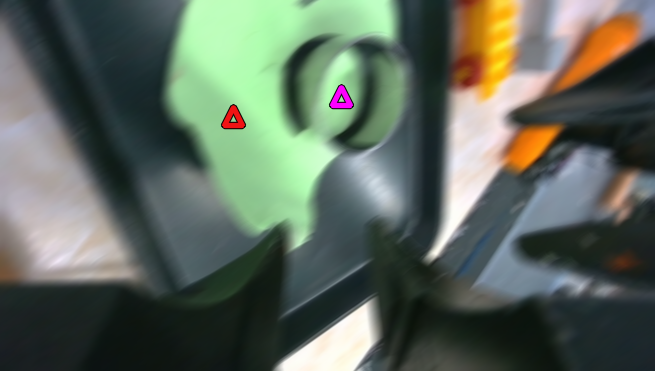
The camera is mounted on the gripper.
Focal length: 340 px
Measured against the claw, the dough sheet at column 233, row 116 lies left.
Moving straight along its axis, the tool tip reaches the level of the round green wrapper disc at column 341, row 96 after 11.1 cm.
